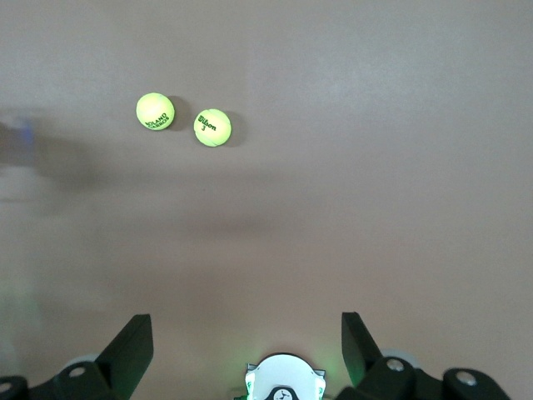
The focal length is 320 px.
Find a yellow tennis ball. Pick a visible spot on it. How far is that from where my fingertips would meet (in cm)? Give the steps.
Where the fingertips would meet: at (247, 318), depth ≈ 16.4 cm
Yellow tennis ball: at (156, 112), depth ≈ 58.3 cm
Ahead = object depth − fingertip depth = 58.3 − 16.4 = 41.9 cm
Right of the fingertips ≈ -19.3 cm
Down from the fingertips ≈ -22.2 cm
Straight-line distance = √(ahead² + right² + down²) = √(41.9² + (-19.3)² + (-22.2)²) = 51.2 cm
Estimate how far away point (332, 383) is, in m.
0.77
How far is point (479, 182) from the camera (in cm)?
62.2
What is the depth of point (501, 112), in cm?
58.8
